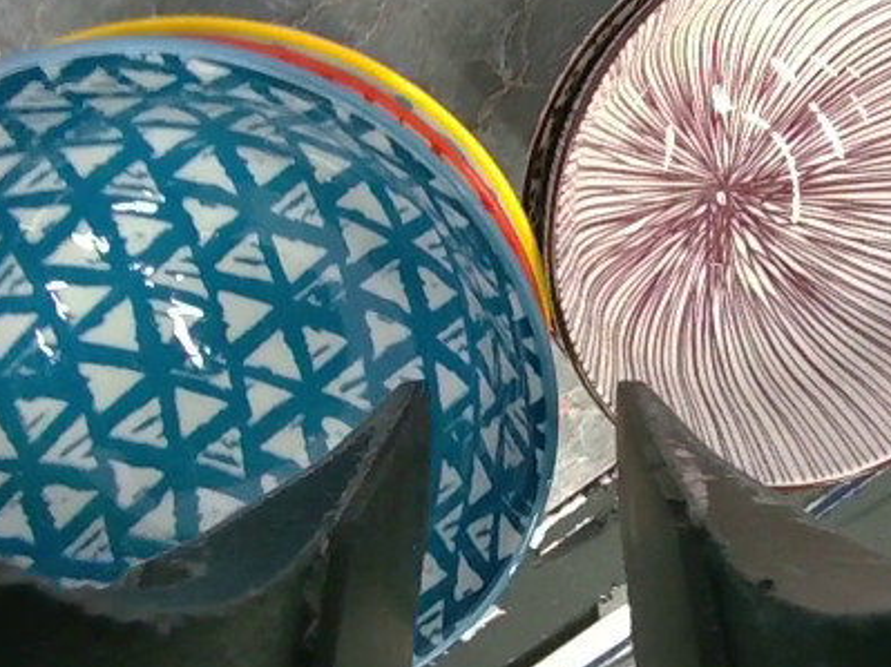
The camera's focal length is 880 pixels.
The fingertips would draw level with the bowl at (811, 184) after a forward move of 7.3 centimeters.
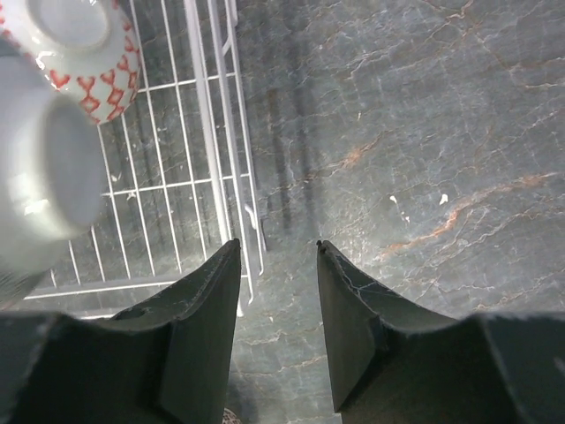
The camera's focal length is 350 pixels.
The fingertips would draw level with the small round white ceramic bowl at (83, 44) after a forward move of 14.4 centimeters.
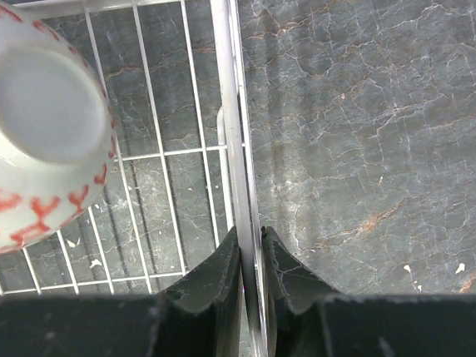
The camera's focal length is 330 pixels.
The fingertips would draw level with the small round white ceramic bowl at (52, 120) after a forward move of 3.1 centimeters.
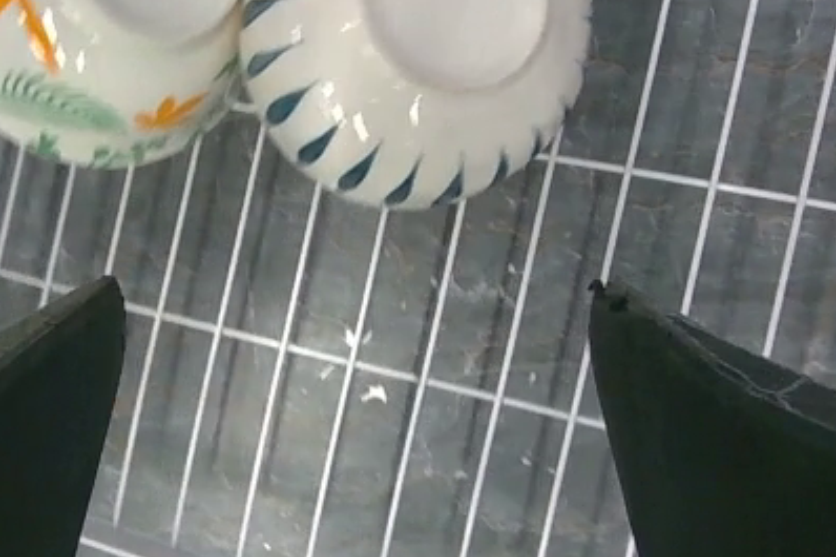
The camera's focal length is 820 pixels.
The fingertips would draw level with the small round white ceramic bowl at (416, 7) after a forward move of 10.1 centimeters.
